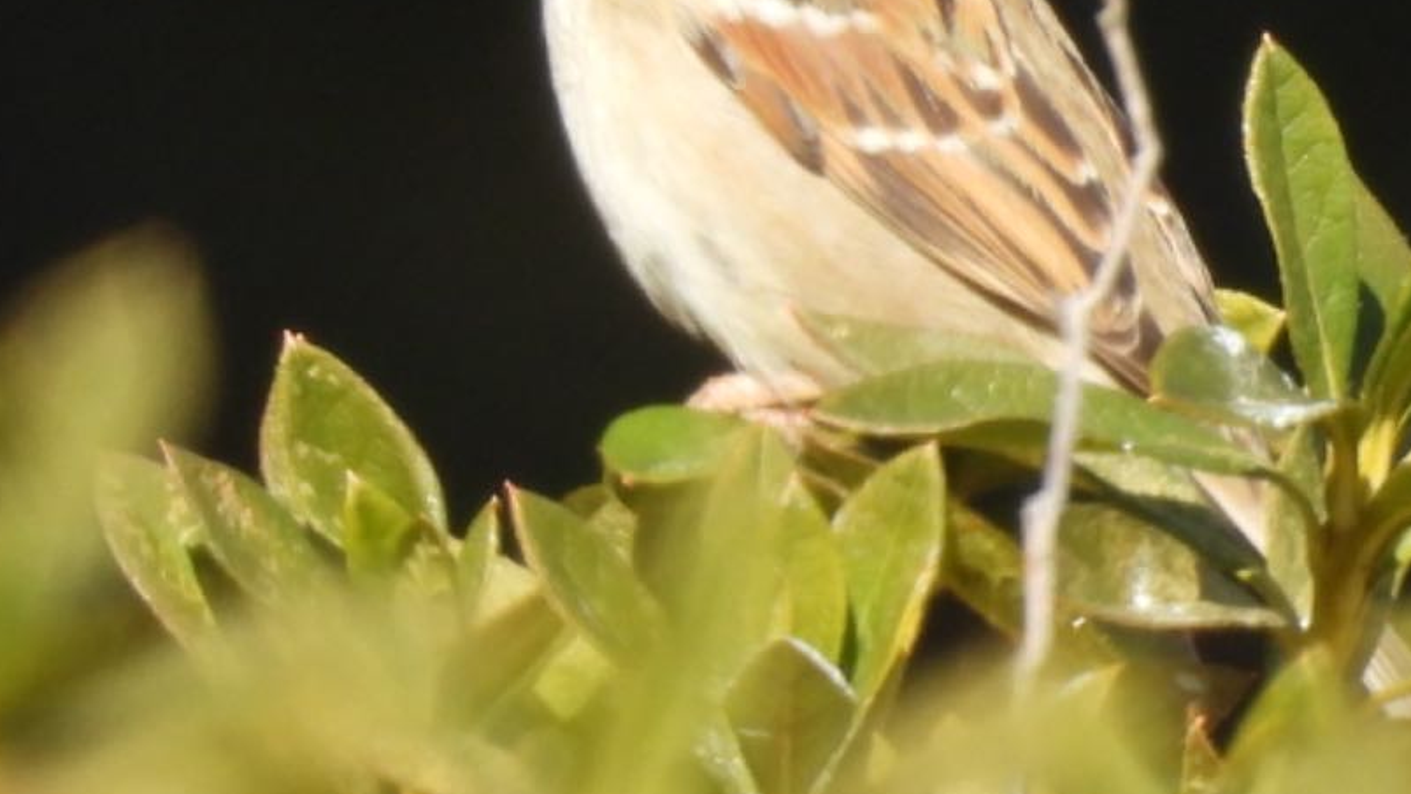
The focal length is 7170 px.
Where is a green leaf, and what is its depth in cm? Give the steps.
Pixel: (1027, 413)
Endpoints: (818, 403), (1260, 457)
Apparent size = √((1260 − 818)² + (457 − 403)²) = 445 px
Actual size ≈ 4.3 cm
Distance from the camera = focal length × actual size ÷ apparent size = 7170 × 4.3 ÷ 445 = 69.3 cm
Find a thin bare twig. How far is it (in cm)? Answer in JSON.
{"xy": [1117, 53], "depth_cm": 70.5}
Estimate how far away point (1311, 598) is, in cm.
69.6
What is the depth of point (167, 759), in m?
0.564
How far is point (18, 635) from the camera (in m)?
0.562
